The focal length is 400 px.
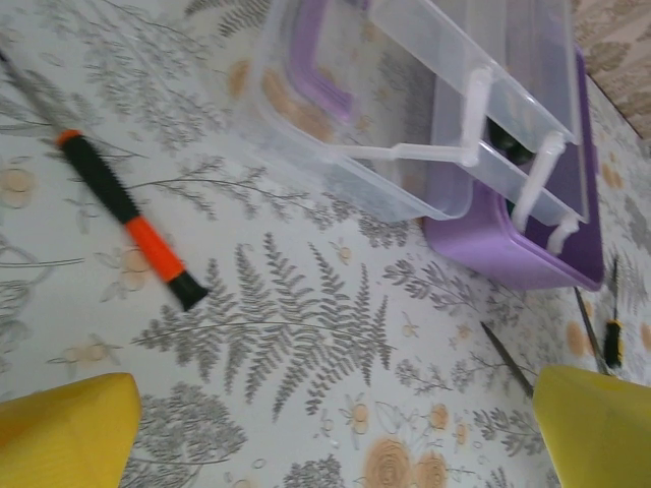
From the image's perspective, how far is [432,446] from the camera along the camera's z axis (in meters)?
0.271

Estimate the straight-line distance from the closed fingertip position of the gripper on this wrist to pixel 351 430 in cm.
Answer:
16.1

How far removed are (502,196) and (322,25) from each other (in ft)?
0.588

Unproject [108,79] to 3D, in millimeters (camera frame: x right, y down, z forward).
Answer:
(-110, -82, 195)

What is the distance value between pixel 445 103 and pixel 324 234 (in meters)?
0.104

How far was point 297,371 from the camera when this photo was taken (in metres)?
0.222

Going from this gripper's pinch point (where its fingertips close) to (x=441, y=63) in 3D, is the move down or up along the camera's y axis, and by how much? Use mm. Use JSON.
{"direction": "up", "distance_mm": 107}

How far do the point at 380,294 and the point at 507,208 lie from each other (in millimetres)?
101

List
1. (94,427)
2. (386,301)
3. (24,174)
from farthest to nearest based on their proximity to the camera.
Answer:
(386,301) → (24,174) → (94,427)

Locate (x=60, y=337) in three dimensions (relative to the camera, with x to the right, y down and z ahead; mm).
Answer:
(-111, 38, 162)

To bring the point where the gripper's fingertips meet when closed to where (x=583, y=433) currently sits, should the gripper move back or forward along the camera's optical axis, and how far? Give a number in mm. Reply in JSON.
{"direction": "back", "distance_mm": 17}

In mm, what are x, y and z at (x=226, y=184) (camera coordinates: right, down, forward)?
(-57, -34, 221)

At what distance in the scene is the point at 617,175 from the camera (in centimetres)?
61.9

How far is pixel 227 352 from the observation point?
202 millimetres

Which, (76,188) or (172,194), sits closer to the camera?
(76,188)

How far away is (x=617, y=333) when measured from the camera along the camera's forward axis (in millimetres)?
461

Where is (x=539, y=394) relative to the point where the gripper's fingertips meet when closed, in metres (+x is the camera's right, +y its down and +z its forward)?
(0.047, 0.001, -0.002)

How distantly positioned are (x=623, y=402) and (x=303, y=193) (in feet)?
0.662

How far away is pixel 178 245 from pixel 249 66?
0.410 ft

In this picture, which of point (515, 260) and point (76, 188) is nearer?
point (76, 188)

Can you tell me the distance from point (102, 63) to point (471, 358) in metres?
0.313

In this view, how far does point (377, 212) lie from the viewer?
269 millimetres

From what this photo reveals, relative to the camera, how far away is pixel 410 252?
298 millimetres

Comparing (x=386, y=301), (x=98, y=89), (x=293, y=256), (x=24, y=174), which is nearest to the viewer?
(x=24, y=174)

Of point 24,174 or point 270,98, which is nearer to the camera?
point 24,174

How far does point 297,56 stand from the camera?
0.266m

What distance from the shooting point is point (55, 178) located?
0.567 ft
